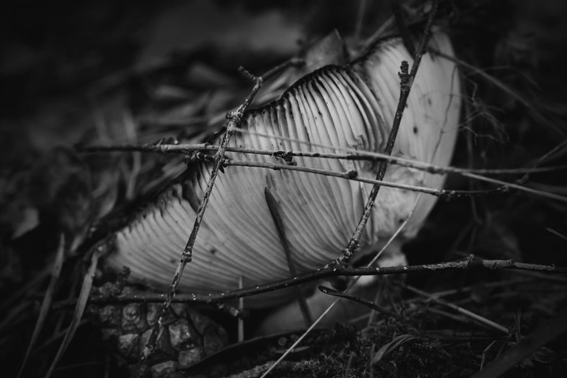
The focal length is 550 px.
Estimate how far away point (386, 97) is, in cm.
13.2
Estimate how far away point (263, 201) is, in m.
0.130
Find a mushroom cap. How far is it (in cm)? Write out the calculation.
Pixel: (304, 195)
Edges: (133, 277), (458, 80)
Size in the image = √((458 − 133)² + (277 − 80)²) = 380 px
Actual size ≈ 9.2 cm
Distance = focal length × actual size / size in the image = 550 × 9.2 / 380 = 13.3 cm
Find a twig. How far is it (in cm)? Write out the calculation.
Pixel: (326, 274)
Edges: (53, 307), (566, 266)
Size in the image = √((566 − 53)² + (307 − 266)²) = 515 px
Actual size ≈ 11.4 cm
Distance = focal length × actual size / size in the image = 550 × 11.4 / 515 = 12.2 cm
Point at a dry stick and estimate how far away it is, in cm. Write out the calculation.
Pixel: (206, 196)
Edges: (142, 358), (292, 59)
Size in the image = √((292 − 142)² + (358 − 59)²) = 335 px
Actual size ≈ 7.4 cm
Distance = focal length × actual size / size in the image = 550 × 7.4 / 335 = 12.1 cm
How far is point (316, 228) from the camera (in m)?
0.136
